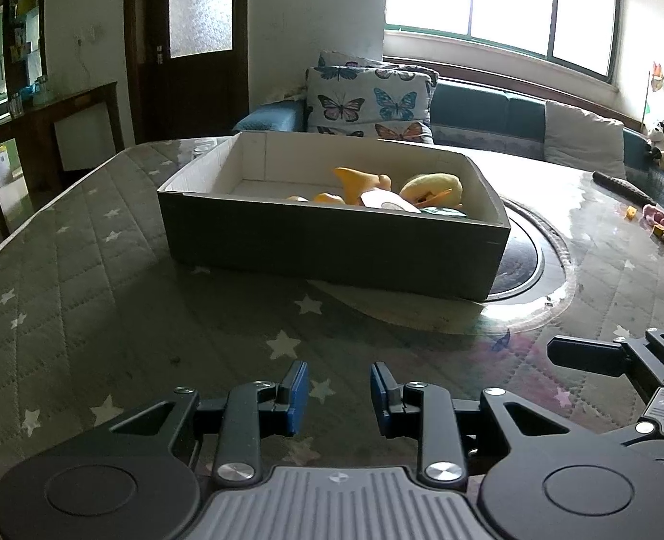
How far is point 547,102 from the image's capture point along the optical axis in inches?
62.65

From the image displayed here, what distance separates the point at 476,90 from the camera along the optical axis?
1.646 m

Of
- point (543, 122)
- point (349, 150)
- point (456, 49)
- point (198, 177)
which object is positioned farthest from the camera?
point (456, 49)

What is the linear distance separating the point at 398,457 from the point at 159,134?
261.8 cm

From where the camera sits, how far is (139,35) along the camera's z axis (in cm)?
171.2

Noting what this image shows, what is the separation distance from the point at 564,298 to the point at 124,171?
0.652 m

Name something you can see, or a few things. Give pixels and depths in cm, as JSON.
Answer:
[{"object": "star-print table cover", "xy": [97, 311], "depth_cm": 25.0}, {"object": "cardboard box", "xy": [338, 253], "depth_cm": 26.5}]

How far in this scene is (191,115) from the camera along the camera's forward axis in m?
2.119

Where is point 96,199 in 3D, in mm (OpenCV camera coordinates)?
(-346, -107, 436)

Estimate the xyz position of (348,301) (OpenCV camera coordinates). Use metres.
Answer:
(0.012, 0.024, 0.268)

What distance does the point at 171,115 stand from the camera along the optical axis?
83.77 inches

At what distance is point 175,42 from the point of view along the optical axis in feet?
6.353

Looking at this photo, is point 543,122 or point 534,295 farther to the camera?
point 543,122

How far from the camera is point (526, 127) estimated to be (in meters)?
1.682

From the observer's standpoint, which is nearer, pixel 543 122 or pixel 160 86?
pixel 543 122

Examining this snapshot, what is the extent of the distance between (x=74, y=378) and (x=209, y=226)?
156 millimetres

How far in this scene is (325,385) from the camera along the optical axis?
206mm

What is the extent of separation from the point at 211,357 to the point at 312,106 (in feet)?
5.260
